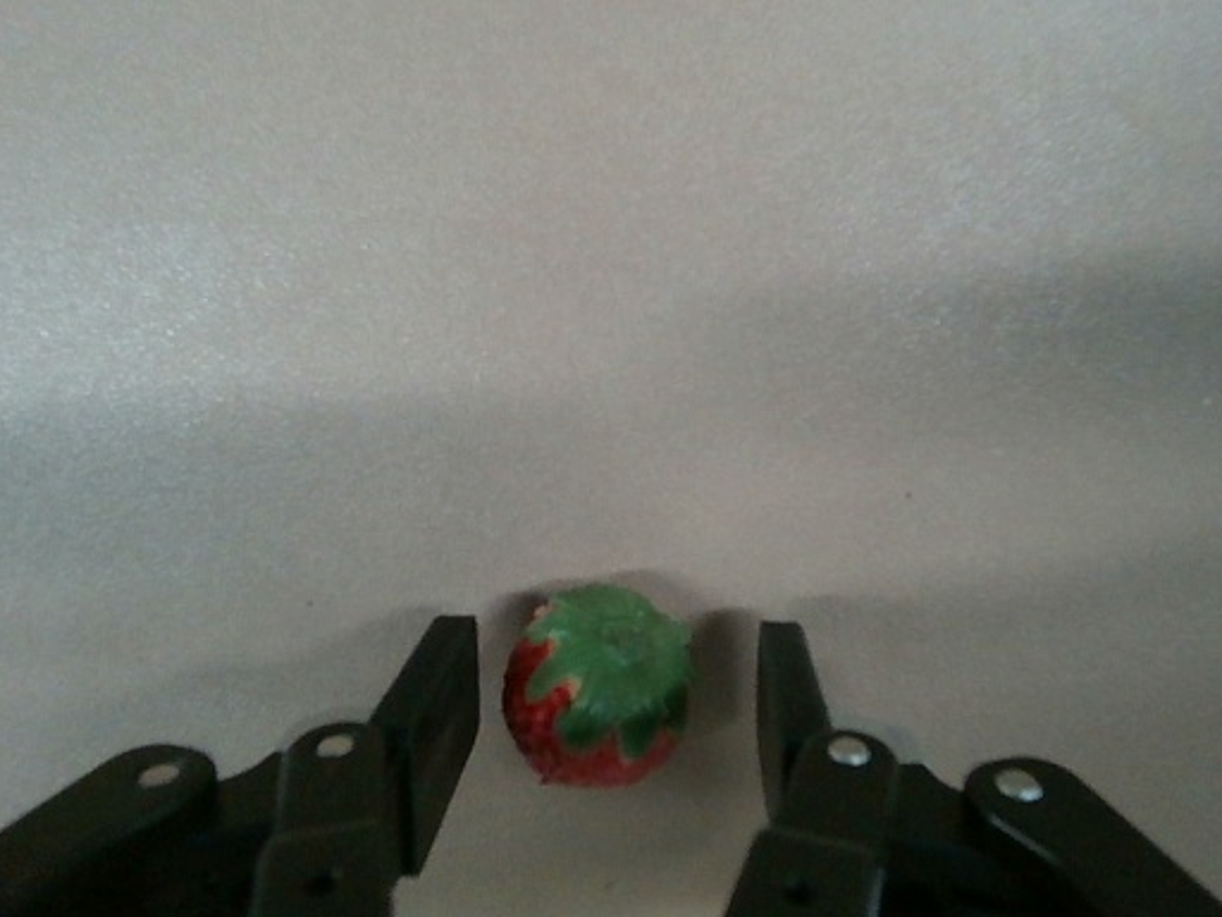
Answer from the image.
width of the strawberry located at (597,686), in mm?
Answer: 28 mm
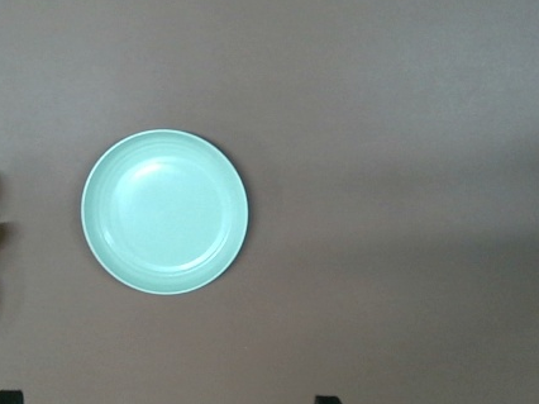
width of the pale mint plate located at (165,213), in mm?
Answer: 200 mm
